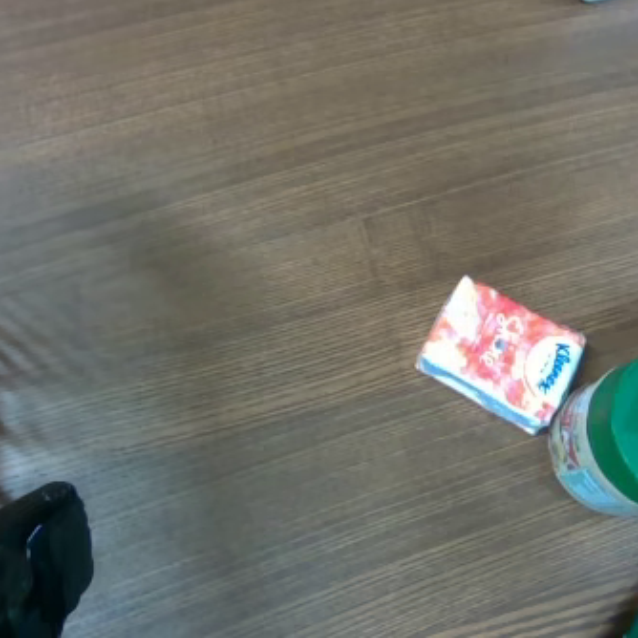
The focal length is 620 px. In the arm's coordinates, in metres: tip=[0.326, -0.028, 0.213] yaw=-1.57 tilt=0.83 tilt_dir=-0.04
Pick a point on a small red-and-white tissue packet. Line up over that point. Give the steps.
Small red-and-white tissue packet: at (497, 352)
Spot straight below the gripper: (363, 531)
Offset right in the image ≈ 0.066 m
Offset up in the image ≈ 0.085 m
Image right, in the arm's axes = (cos(yaw), sin(yaw)) = (cos(-1.57), sin(-1.57)) = (0.001, -1.000)
Image up, in the arm's axes = (-sin(yaw), cos(yaw)) = (1.000, 0.001)
Move = offset right × image right + offset up × image up = 0.066 × (0.001, -1.000) + 0.085 × (1.000, 0.001) = (0.085, -0.066) m
Target = tip + move = (0.326, -0.028) + (0.085, -0.066) = (0.411, -0.094) m
Distance to move = √(0.085² + (-0.066)²) = 0.108 m
Lined up already (within 0.02 m)? 0.108 ≥ 0.02, so no
